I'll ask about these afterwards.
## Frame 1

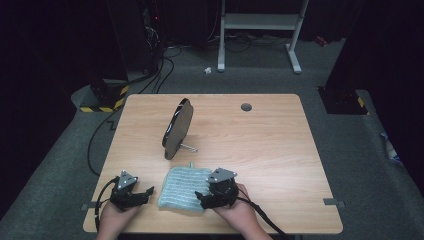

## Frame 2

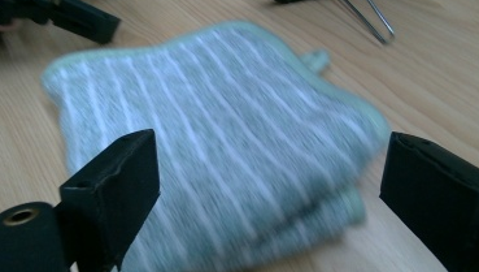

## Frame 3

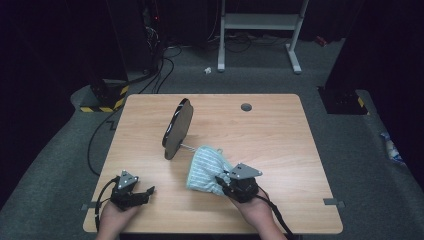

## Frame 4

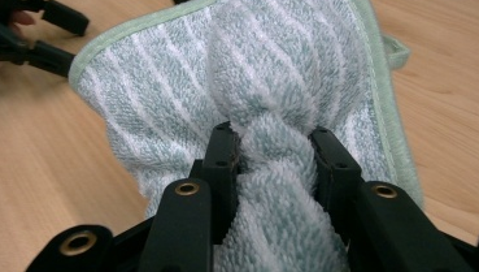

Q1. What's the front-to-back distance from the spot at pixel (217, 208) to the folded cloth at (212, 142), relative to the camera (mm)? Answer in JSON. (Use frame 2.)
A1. {"value_mm": 23}

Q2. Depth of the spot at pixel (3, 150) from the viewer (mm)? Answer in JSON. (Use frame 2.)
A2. {"value_mm": 174}

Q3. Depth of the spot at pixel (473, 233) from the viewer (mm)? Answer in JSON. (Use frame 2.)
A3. {"value_mm": 61}

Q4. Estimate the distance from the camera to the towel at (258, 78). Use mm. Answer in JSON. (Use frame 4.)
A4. {"value_mm": 93}

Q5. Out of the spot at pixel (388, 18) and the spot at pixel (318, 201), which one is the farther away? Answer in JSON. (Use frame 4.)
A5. {"value": "spot at pixel (388, 18)"}

